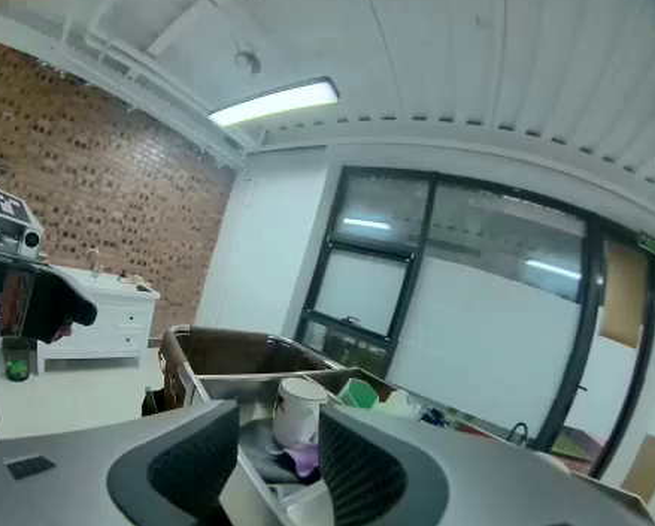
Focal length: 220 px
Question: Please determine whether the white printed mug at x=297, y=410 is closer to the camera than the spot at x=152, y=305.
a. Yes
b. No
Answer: a.

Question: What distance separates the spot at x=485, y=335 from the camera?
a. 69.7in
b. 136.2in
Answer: a.

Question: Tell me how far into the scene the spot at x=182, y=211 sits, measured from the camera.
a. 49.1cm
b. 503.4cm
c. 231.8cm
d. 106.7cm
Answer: c.

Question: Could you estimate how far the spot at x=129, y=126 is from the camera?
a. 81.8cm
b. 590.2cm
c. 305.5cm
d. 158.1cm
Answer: d.

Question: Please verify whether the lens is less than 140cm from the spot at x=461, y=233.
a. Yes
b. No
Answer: b.

